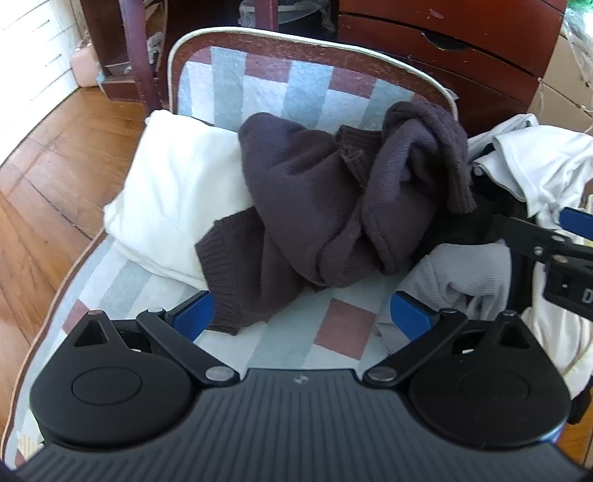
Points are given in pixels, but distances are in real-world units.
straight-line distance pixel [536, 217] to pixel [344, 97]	36.1 cm.
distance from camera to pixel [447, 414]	4.2 cm.
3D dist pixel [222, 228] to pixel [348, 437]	29.9 cm.
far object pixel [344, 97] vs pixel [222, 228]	Pixel [344, 97].
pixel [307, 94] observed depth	40.1 cm.
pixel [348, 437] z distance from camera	4.1 cm.
